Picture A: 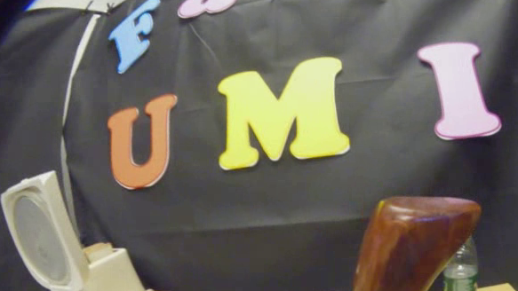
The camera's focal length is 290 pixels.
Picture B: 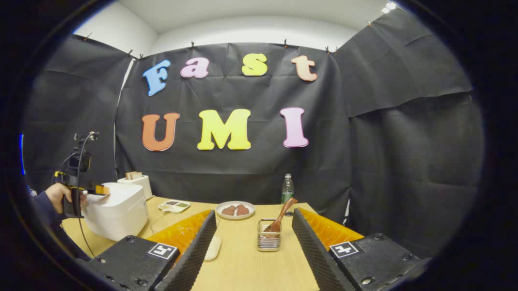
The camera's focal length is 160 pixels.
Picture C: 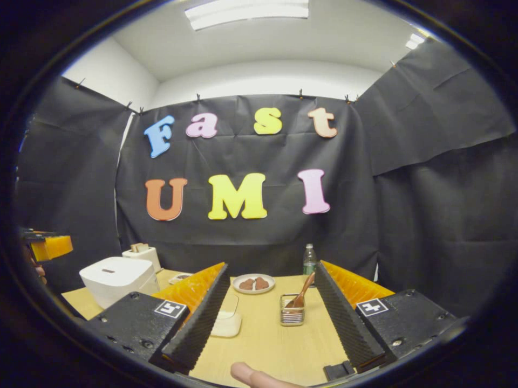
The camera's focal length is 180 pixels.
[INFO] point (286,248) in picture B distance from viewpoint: 39.3 centimetres
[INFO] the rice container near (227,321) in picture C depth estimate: 40.6 centimetres
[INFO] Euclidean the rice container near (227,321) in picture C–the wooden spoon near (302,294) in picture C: 26.6 centimetres
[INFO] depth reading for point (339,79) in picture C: 126.8 centimetres
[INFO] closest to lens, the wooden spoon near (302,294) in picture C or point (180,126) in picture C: the wooden spoon near (302,294) in picture C
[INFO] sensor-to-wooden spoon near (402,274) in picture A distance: 6.4 centimetres
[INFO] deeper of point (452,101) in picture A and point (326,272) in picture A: point (326,272) in picture A
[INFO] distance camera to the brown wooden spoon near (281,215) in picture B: 45.0 centimetres
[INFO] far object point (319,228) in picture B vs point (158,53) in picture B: point (158,53) in picture B
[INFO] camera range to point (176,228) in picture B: 9.4 centimetres
